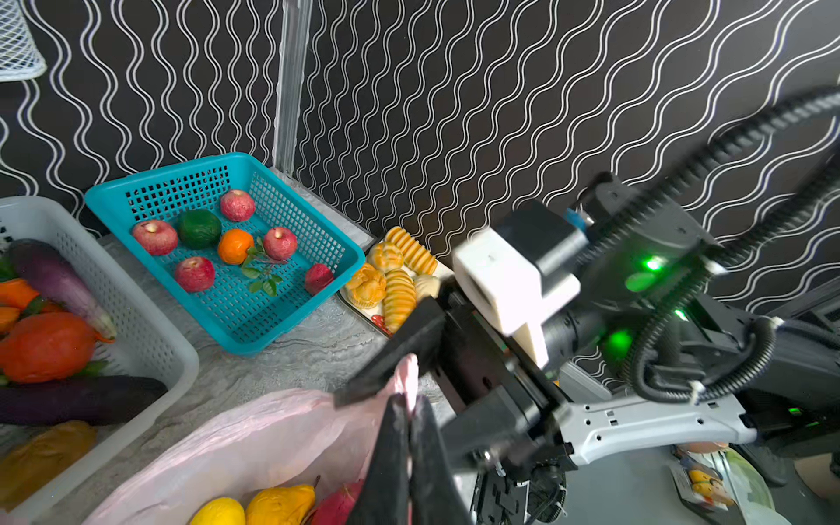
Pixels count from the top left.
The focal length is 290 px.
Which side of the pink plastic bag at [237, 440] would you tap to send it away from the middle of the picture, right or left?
right
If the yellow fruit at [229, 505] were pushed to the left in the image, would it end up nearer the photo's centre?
no
